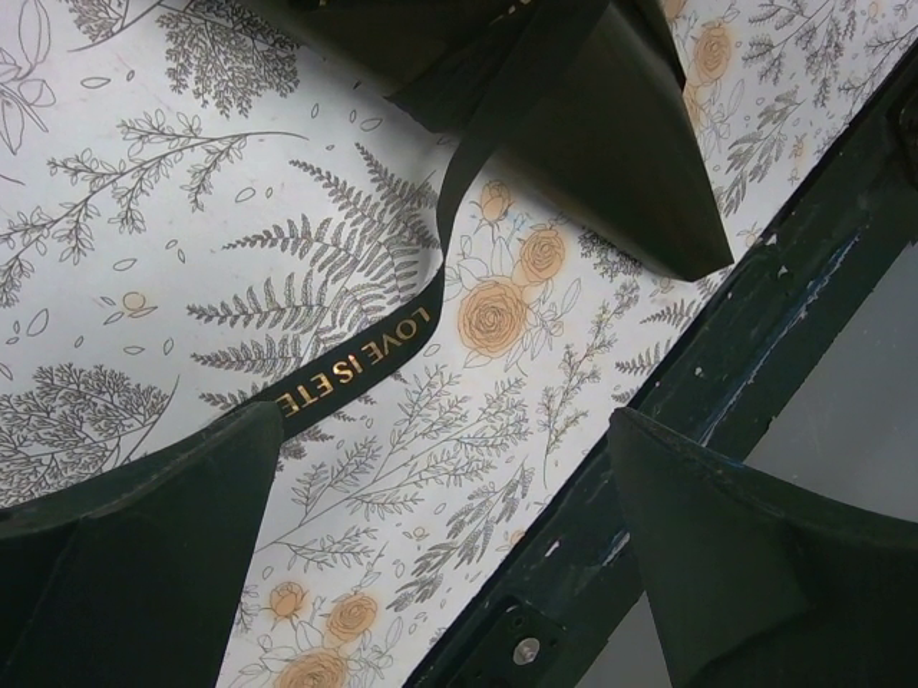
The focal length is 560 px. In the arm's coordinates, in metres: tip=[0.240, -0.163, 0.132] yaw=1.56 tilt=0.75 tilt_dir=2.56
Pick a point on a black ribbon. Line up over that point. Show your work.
Black ribbon: at (359, 364)
Going straight down, the gripper lands at: (329, 329)
Offset right in the picture: about 0.012 m
Offset up in the picture: about -0.018 m
Picture right, in the arm's axes = (cos(yaw), sin(yaw)) = (cos(1.56), sin(1.56)) = (0.011, 1.000)
Picture up, in the arm's axes = (-sin(yaw), cos(yaw)) = (-1.000, 0.011)
Move = offset right * picture right + offset up * picture up = 0.012 * (0.011, 1.000) + (-0.018) * (-1.000, 0.011) = (0.018, 0.012) m
Target = tip + move = (0.240, -0.163) + (0.018, 0.012) = (0.258, -0.151) m
Distance to move = sqrt(0.018^2 + 0.012^2) = 0.022 m
Lined up before moving (within 0.02 m)? 0.022 >= 0.02, so no
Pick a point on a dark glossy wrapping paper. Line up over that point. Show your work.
Dark glossy wrapping paper: at (607, 146)
Going straight down, the gripper lands at: (329, 329)
Offset right in the picture: about 0.106 m
Offset up in the picture: about 0.076 m
Picture right, in the arm's axes = (cos(yaw), sin(yaw)) = (cos(1.56), sin(1.56)) = (0.011, 1.000)
Picture up, in the arm's axes = (-sin(yaw), cos(yaw)) = (-1.000, 0.011)
Move = offset right * picture right + offset up * picture up = 0.106 * (0.011, 1.000) + 0.076 * (-1.000, 0.011) = (-0.075, 0.107) m
Target = tip + move = (0.240, -0.163) + (-0.075, 0.107) = (0.165, -0.056) m
Distance to move = sqrt((-0.075)^2 + 0.107^2) = 0.131 m
Lined up before moving (within 0.02 m)? 0.131 >= 0.02, so no
